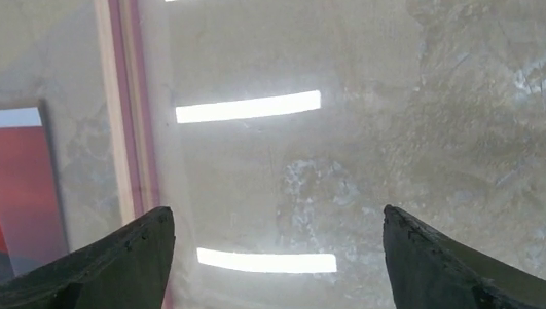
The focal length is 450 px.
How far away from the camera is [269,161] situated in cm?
27.4

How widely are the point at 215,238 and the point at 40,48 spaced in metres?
0.231

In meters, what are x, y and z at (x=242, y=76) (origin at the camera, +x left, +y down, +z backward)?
(0.019, -0.048, -0.274)

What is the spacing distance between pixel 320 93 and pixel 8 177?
347mm

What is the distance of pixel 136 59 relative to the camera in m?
0.322

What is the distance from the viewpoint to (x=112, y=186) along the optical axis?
0.361 meters

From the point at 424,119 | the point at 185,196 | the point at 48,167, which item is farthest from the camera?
the point at 48,167

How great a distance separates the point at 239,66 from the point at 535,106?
163 mm

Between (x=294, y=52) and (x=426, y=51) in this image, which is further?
(x=294, y=52)

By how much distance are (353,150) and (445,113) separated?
0.173 feet

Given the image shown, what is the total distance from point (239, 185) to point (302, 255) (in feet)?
0.197

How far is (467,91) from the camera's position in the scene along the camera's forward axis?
0.206 meters

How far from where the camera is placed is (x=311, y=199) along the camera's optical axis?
10.35 inches

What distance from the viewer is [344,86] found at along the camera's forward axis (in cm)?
23.9

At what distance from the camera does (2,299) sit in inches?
2.85

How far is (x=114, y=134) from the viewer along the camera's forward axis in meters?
0.341

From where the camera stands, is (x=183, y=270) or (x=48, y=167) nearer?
(x=183, y=270)

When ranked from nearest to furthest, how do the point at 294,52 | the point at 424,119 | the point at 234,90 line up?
the point at 424,119 → the point at 294,52 → the point at 234,90

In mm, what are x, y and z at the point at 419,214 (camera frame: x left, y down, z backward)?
(-75, 31, -229)

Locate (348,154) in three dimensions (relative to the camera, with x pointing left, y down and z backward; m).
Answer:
(-0.041, 0.000, -0.245)

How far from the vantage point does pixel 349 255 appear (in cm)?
25.5

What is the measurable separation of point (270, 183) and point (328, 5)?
0.361 ft

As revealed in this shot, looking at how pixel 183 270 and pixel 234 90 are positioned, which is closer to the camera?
pixel 234 90
